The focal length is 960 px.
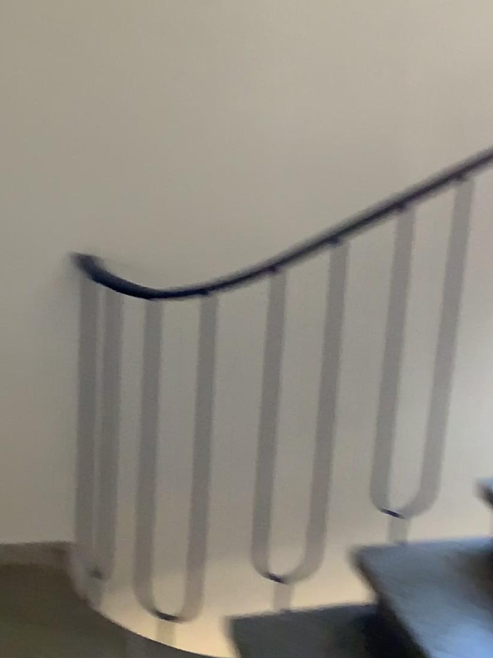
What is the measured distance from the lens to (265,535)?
9.42 feet

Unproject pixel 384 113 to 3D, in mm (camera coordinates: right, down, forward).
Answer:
(358, -557, 2474)

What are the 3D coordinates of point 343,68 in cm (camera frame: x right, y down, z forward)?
(25, -66, 241)

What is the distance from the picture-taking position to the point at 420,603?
2254 mm

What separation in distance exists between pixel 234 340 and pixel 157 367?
8.7 inches

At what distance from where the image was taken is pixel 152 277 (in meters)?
2.54

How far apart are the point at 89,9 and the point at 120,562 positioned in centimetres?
154

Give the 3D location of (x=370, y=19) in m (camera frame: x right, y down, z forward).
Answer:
(0.31, -0.78, 2.38)

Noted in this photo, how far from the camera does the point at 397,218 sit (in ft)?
8.44

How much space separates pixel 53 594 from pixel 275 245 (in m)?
1.09

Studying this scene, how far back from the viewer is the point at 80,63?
2.31 metres

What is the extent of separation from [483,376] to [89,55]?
1422mm

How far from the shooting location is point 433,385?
262 centimetres

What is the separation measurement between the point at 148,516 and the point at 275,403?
1.59 ft

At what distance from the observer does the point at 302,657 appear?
2.27m

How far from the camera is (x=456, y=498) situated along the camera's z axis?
291 cm

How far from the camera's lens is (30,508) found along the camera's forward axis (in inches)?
107
